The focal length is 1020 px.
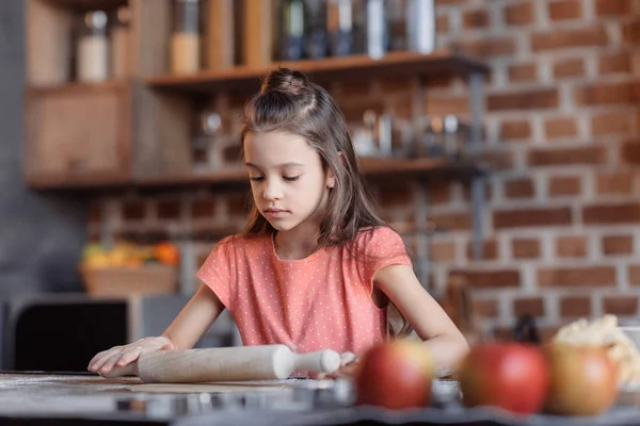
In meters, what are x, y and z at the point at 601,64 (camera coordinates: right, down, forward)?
(0.78, -0.41, 2.80)

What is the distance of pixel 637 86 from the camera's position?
2760 mm

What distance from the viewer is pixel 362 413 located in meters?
0.72

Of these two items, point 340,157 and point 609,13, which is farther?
point 609,13

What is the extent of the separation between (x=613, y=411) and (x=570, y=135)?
84.0 inches

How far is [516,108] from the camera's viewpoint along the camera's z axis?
2885 mm

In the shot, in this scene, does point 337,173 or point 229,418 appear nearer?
point 229,418

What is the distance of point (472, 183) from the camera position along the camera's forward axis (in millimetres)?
2900

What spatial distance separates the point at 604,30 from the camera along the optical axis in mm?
2805

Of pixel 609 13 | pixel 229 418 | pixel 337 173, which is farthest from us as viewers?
pixel 609 13

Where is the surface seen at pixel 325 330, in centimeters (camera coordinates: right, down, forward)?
(1, 19, 161)

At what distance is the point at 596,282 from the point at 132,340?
129 cm

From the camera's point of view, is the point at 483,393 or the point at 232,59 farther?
the point at 232,59

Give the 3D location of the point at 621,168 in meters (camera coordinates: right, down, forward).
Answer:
(0.82, -0.12, 2.77)

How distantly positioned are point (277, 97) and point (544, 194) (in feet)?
4.71

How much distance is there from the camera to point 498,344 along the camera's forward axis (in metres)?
0.77

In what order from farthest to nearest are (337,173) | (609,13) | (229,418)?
(609,13) → (337,173) → (229,418)

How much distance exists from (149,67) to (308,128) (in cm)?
172

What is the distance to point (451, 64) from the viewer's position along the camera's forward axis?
110 inches

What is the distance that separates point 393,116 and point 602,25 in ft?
2.11

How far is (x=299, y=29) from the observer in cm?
296

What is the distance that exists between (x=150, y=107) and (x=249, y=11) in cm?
45

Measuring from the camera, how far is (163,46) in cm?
324
